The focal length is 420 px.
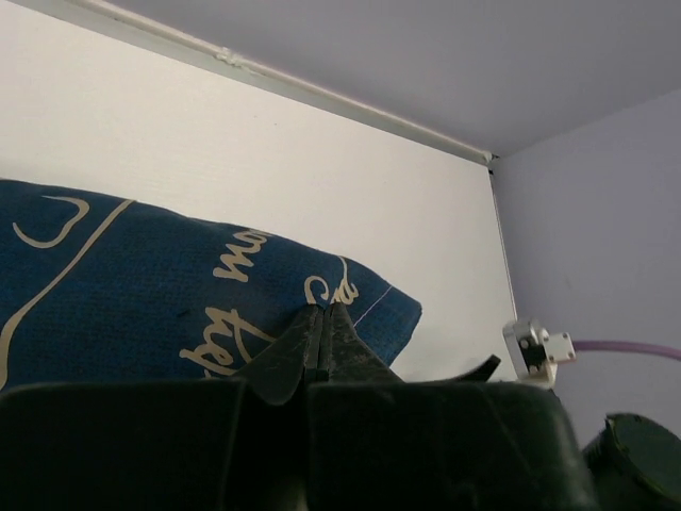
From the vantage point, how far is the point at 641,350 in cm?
61.0

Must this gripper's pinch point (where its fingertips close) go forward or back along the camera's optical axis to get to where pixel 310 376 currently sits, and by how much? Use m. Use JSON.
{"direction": "back", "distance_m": 0.068}

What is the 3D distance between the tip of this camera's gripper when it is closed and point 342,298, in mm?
6

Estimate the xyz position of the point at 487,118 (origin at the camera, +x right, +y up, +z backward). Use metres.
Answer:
(0.218, 0.215, -0.624)

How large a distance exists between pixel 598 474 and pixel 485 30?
0.411 m

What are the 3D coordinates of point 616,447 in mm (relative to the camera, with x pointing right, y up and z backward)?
(169, -115, -255)

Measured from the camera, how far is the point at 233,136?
0.394m

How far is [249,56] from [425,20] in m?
0.180

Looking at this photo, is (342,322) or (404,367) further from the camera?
(404,367)

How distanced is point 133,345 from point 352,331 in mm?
72

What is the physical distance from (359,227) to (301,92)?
0.166 metres

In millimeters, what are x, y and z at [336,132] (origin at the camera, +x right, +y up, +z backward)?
(-8, 152, -492)

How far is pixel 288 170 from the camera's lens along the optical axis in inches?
16.93

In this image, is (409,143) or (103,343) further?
(409,143)

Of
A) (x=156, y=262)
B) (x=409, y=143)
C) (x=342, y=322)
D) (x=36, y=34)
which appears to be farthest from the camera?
(x=409, y=143)

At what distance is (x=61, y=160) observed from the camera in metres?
0.293

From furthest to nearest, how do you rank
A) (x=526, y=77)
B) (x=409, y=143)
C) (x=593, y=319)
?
1. (x=593, y=319)
2. (x=409, y=143)
3. (x=526, y=77)

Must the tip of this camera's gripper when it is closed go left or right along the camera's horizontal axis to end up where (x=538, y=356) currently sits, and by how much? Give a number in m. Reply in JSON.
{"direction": "right", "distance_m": 0.150}

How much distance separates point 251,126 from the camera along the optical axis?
41.1 cm

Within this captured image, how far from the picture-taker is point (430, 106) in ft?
1.869

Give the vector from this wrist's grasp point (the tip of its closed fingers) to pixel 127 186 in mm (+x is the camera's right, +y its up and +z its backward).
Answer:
(-161, 74, -170)

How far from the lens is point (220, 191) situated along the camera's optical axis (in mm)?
372

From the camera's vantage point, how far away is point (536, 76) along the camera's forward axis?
0.521 meters

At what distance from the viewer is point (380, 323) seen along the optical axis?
0.159 m

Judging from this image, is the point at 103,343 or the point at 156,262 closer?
the point at 103,343

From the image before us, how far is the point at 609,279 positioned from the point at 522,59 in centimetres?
37.1

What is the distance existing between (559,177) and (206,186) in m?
0.600
